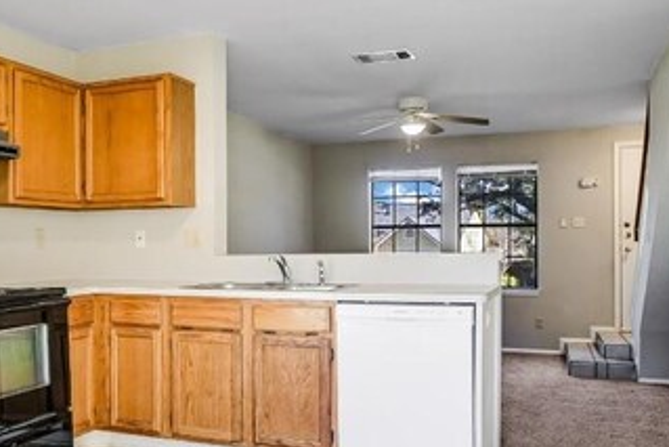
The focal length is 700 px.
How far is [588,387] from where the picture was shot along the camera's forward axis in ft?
19.9

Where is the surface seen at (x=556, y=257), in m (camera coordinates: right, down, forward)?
(2.47, 0.38, 8.22)

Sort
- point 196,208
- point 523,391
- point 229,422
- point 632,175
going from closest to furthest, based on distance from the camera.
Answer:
1. point 229,422
2. point 196,208
3. point 523,391
4. point 632,175

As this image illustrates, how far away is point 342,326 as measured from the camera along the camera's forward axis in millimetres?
3431

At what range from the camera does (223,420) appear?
3.64m

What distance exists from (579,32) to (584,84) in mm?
1584

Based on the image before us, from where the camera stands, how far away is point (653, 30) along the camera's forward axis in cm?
452

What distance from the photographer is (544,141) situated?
27.2 ft

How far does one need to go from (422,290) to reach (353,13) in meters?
1.64

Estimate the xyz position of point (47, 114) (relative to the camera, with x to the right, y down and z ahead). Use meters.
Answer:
(-1.70, -0.64, 3.99)

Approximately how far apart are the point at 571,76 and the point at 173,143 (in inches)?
131

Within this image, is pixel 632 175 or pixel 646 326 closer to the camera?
pixel 646 326

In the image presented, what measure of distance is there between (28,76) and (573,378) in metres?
5.14

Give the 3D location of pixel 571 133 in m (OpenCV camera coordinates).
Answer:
(2.63, -1.01, 8.21)

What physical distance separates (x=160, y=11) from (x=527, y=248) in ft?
19.0

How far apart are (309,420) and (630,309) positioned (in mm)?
5371

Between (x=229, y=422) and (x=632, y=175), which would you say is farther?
(x=632, y=175)

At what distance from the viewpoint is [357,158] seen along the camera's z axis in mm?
9136

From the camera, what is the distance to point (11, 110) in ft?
12.2

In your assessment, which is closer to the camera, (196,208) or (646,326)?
(196,208)

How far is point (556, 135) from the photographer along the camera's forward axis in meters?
8.27

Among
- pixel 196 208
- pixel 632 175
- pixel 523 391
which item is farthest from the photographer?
pixel 632 175

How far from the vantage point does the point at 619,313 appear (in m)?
7.97
